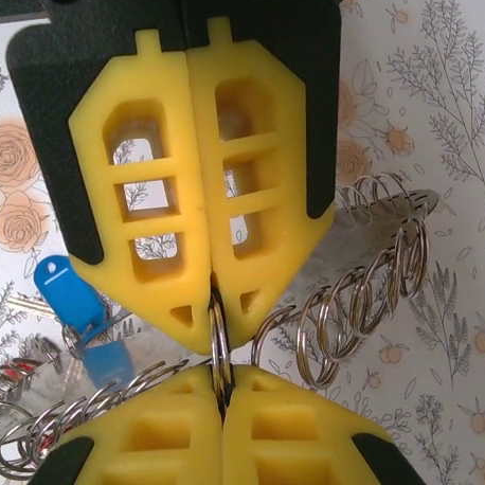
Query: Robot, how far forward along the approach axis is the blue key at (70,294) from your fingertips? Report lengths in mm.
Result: approximately 114mm
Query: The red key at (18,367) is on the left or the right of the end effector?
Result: left
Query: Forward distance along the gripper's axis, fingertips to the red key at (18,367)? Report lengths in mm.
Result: approximately 94mm
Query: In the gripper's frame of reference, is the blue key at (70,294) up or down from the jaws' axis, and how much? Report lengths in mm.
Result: down 51mm
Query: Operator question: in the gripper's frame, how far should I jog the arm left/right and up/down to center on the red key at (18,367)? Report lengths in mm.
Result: left 103mm, then down 83mm
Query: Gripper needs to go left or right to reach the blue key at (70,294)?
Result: left
